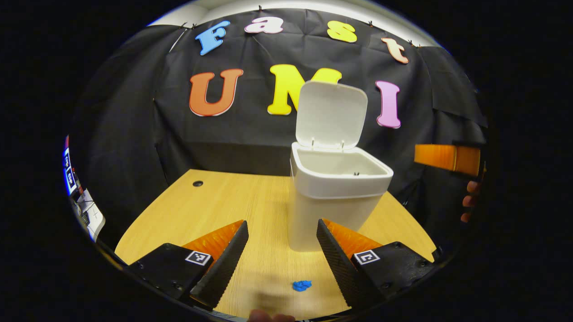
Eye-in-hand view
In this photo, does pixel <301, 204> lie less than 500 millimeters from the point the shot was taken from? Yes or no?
yes
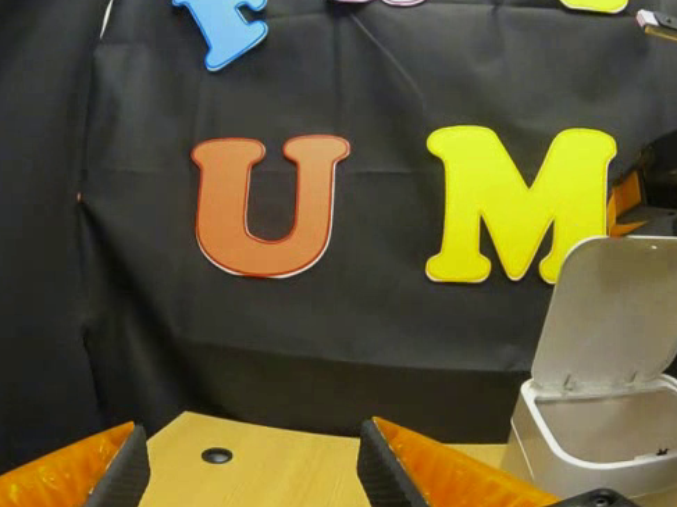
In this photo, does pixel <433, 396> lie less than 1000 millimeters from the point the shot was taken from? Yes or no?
yes
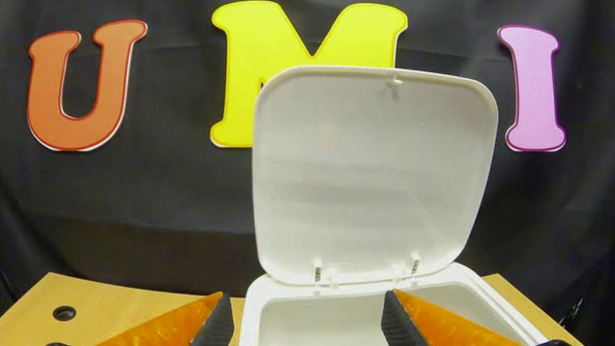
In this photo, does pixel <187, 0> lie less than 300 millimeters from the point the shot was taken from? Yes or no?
no
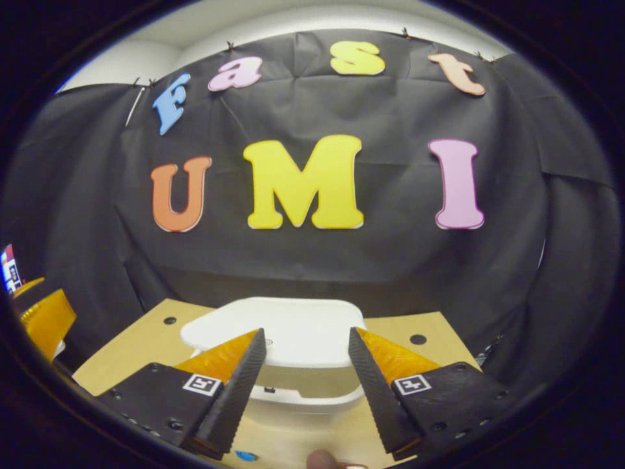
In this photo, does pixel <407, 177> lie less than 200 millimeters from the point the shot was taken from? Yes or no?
no
